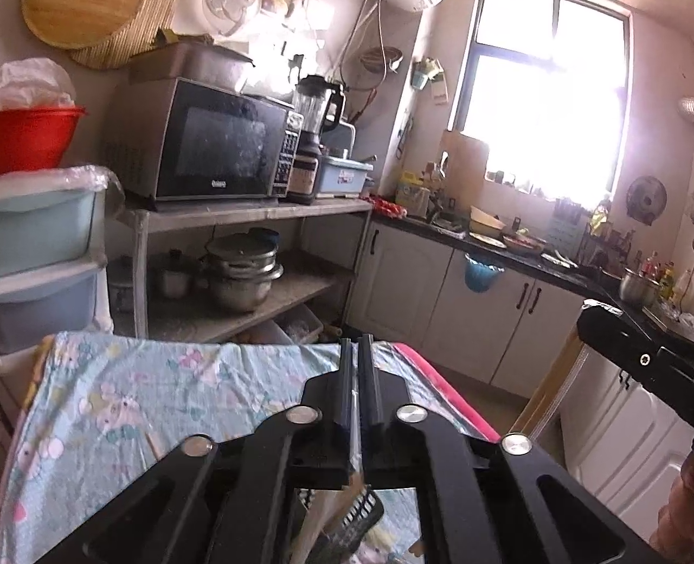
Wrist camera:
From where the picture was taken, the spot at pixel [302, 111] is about 99.7cm away.
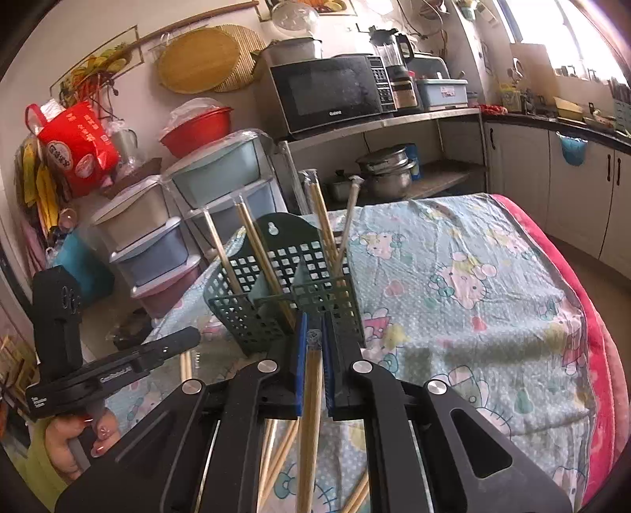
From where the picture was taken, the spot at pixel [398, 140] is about 125.7cm away.
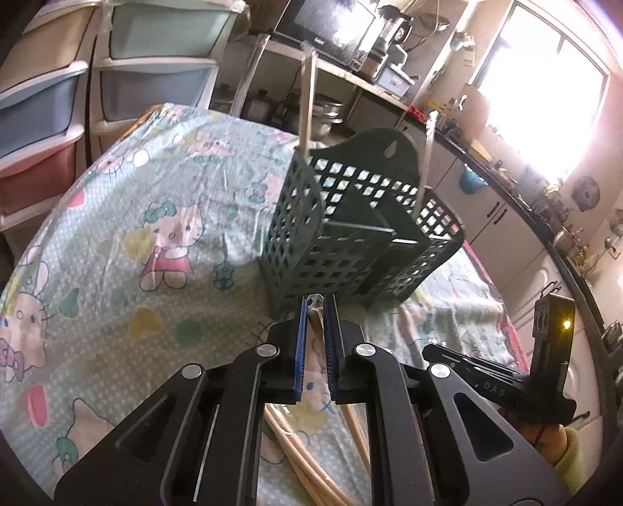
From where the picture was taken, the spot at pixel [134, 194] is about 22.1cm away.
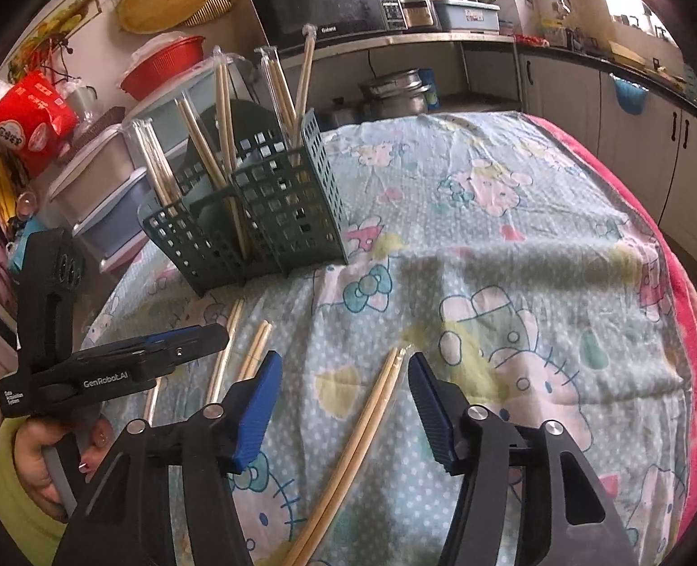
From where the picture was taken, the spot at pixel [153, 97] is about 45.1cm away.
